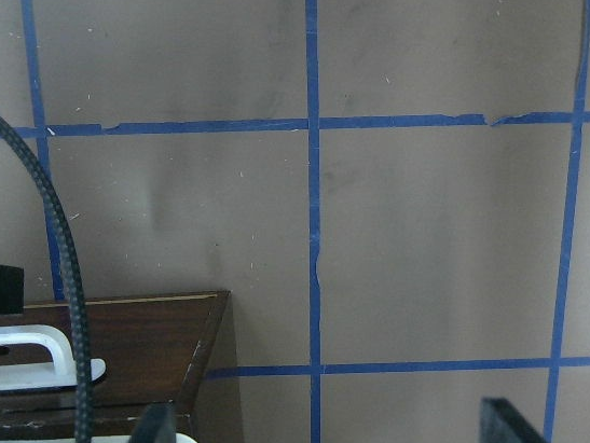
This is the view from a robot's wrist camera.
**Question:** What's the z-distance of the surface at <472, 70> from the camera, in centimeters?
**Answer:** 44.6 centimeters

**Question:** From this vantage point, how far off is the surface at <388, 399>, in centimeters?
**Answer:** 50.5 centimeters

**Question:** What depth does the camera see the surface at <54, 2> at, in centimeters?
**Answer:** 42.5 centimeters

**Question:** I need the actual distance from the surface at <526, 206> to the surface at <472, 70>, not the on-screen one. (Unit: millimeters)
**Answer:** 135 millimeters

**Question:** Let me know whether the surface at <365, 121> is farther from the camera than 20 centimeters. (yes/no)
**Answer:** yes

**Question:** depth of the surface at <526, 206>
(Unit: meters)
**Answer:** 0.471 meters

